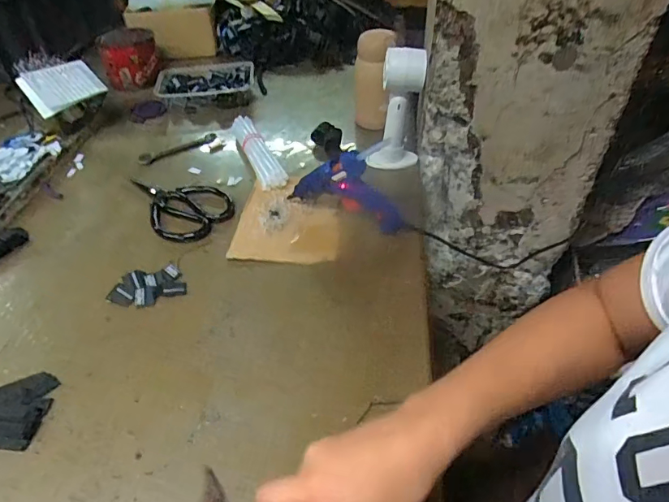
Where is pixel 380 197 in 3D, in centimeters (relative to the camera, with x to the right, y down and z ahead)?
(5.4, -6.2, 55.5)

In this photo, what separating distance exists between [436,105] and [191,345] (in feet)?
1.277

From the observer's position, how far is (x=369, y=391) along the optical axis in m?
0.425

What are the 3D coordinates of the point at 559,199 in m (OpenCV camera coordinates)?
(0.289, -0.066, 0.611)

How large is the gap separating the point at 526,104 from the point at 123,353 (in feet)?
1.638

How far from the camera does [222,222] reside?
60.6 cm

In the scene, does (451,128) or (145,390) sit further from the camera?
(451,128)

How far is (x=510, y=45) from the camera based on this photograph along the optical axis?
0.487 m

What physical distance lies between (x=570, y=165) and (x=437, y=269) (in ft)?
0.775

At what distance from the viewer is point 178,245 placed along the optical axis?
0.577 m

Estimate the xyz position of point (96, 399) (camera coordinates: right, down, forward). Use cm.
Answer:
(-21.5, 13.4, 43.0)

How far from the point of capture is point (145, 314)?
50.3cm

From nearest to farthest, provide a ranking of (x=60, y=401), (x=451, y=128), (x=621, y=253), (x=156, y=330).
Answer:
(x=60, y=401), (x=156, y=330), (x=451, y=128), (x=621, y=253)

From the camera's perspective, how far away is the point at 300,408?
412 mm

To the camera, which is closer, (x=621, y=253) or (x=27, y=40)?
(x=621, y=253)

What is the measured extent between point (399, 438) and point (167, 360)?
10.17 inches

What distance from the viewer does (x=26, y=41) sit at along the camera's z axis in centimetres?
93.7

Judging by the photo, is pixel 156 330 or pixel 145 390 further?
pixel 156 330

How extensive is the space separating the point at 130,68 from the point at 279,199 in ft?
1.702

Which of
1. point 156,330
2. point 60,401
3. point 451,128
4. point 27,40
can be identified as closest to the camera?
point 60,401

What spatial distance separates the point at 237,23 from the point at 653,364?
1020 mm

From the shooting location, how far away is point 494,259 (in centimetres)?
68.8

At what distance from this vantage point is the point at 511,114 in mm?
537
